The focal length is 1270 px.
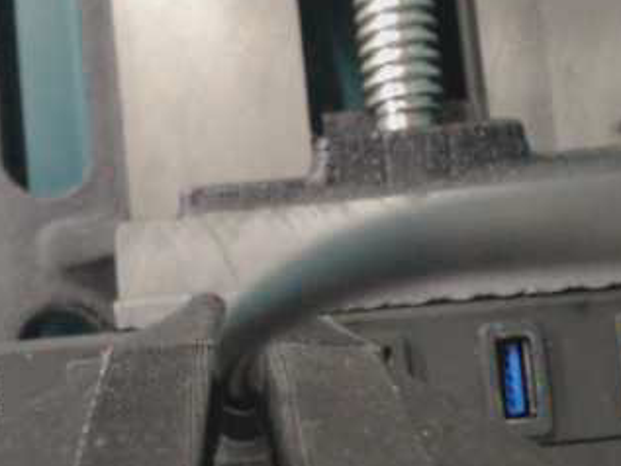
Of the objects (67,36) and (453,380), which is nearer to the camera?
(453,380)

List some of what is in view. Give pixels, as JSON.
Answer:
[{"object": "USB", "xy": [243, 394]}]

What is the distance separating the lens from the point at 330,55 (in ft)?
0.821

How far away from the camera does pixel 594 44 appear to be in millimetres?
229

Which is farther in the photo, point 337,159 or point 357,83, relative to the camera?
point 357,83

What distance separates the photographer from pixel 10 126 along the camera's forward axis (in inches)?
9.64

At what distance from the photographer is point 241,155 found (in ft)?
0.727

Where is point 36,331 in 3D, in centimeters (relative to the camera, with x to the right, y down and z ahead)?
(-5.2, 1.9, 23.7)

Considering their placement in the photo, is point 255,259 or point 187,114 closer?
point 255,259

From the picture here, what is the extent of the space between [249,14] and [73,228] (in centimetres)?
5.0

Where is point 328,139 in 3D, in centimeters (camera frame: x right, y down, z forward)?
(0.3, -1.5, 20.4)

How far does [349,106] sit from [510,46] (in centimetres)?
3.6

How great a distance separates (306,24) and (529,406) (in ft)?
0.310

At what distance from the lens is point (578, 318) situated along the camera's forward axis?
195 millimetres

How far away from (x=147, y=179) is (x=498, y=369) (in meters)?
0.069

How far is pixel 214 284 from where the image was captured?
0.192m

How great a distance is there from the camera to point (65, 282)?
0.234 meters

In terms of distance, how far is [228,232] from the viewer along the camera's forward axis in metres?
0.194
